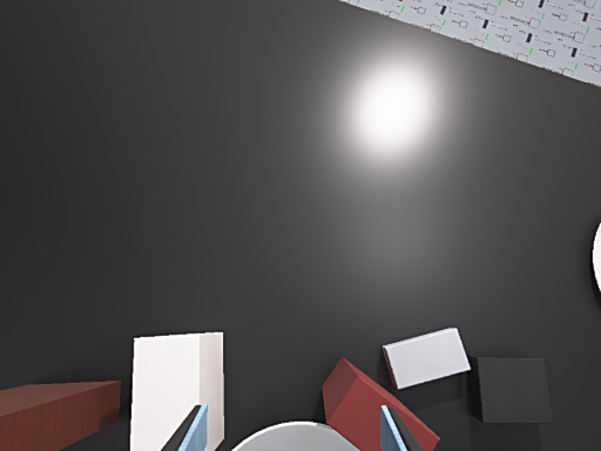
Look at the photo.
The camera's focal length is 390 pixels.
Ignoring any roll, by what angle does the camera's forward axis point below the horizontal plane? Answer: About 76°
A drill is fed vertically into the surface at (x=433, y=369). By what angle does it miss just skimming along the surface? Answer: About 90°
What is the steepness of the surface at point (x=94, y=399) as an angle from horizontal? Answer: About 90°
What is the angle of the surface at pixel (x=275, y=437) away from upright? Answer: About 33°
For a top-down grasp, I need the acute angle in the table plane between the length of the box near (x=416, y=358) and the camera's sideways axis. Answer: About 14°
